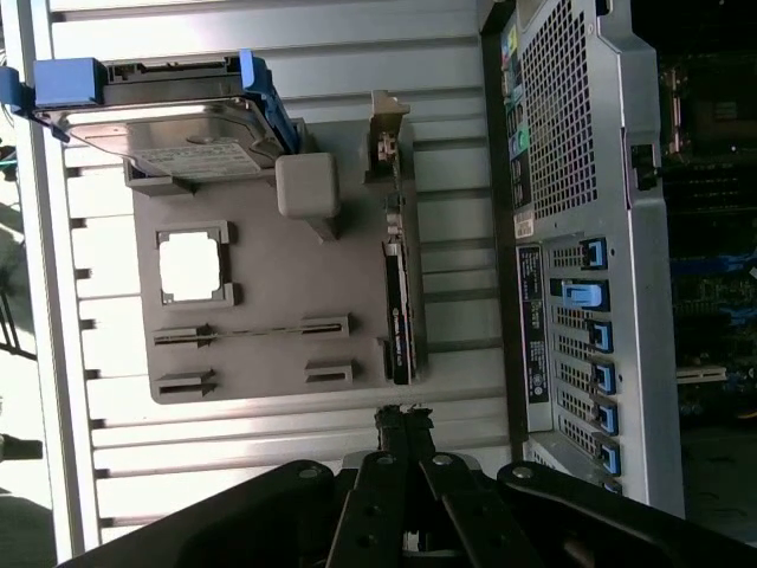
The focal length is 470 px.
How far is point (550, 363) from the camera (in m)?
0.353
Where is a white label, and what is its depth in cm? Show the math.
Position in the image: (198, 162)
Opposite edges: (153, 166), (250, 157)
Size in pixels = √((250 - 153)² + (166 - 157)²) = 97 px
Physical size ≈ 6.4 cm
Depth = focal length · physical size / size in pixels = 470 · 6.4 / 97 = 31.0 cm
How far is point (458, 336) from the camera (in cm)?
37.0
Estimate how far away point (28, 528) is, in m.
1.212
